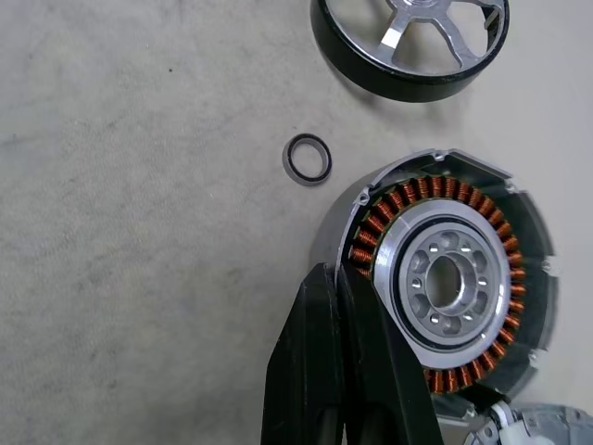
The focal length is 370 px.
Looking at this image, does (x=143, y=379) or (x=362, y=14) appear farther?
(x=362, y=14)

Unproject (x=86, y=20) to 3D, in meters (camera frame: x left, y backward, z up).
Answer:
(0.068, -0.119, 0.066)

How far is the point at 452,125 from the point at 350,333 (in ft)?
0.450

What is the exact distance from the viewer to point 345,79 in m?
0.155

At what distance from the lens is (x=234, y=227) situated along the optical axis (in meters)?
0.122

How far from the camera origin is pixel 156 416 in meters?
0.100

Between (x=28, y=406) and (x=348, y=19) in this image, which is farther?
(x=348, y=19)

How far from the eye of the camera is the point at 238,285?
4.65 inches

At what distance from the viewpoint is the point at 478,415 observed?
0.114 metres

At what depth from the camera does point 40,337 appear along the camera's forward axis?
95 mm

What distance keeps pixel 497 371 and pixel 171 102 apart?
14.6cm

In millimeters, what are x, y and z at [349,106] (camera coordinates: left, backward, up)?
(-24, -153, 48)

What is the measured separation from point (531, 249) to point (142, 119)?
135 mm

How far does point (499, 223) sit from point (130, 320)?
119 mm

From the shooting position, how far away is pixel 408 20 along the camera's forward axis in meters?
0.139

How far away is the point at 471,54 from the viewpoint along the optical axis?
0.142 metres

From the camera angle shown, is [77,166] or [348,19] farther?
[348,19]

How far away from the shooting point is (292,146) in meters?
0.136

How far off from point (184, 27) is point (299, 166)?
6.5 centimetres

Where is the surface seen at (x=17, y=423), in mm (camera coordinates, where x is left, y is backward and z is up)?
(69, -90, -51)

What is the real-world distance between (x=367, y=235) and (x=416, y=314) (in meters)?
0.028
